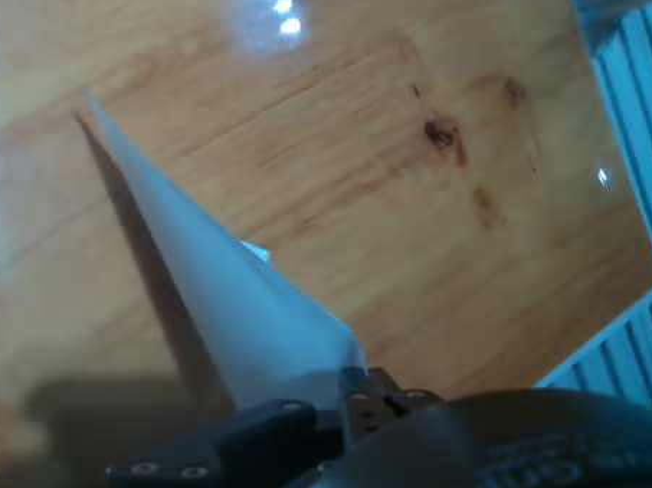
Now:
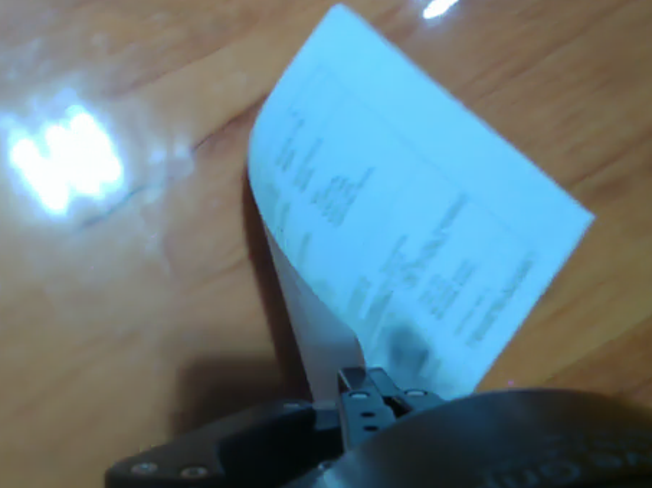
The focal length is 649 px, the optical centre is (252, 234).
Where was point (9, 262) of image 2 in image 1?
out of view
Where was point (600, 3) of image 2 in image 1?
[260, 96]
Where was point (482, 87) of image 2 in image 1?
[156, 160]
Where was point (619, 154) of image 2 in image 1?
[270, 220]
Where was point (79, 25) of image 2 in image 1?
out of view
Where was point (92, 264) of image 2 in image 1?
out of view
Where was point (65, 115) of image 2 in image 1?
out of view
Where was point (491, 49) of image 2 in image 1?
[165, 129]
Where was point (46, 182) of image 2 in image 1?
out of view
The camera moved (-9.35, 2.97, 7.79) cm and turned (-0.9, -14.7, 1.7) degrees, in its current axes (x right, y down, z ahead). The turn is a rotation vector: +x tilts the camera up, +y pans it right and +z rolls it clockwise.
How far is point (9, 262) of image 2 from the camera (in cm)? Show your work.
Same point in image 1: out of view, so can't triangulate
Estimated depth ~ 35.7 cm
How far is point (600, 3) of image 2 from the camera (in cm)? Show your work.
Same point in image 1: (260, 96)
Lens distortion: small
Without the rotation = (260, 96) rotated by (0.9, 14.7, -1.7) degrees = (427, 77)
Shift in x = 427 - 600 = -173 px
Pixels from centre = 427 - 252 = 175 px
Depth = (focal length * move right - pixels from centre * move ahead) / shift = (649 * (-9.35) - 175 * 7.79) / (-173) = (-6068.15 - 1363.25) / (-173) = -7431.4 / (-173) = 43.0 cm
